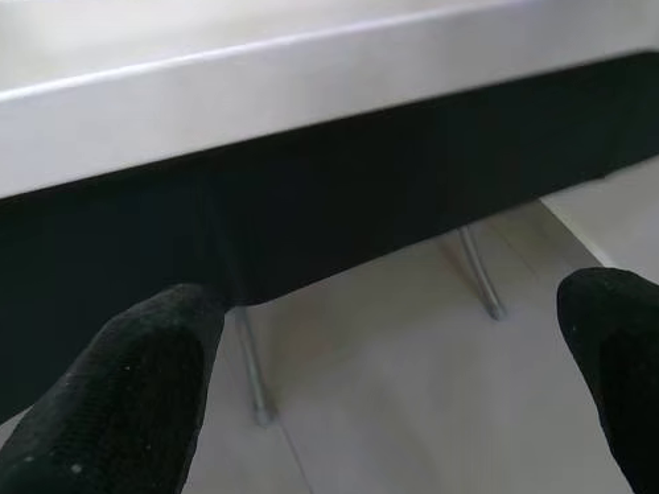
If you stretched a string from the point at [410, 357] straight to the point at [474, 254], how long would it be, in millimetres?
226 mm

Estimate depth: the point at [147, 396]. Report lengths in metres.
0.070 m

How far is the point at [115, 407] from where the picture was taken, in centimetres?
6.5 cm

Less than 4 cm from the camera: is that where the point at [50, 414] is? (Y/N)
N

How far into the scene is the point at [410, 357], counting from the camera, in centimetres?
91.1 cm

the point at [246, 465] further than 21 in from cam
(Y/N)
Y

